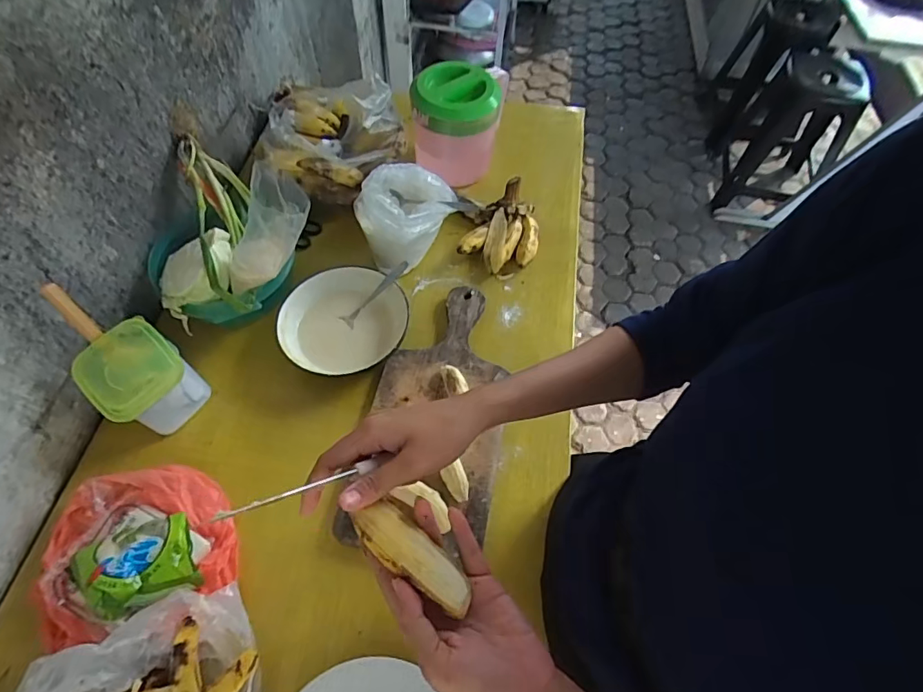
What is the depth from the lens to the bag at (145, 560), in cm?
53.2
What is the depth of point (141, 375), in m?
0.553
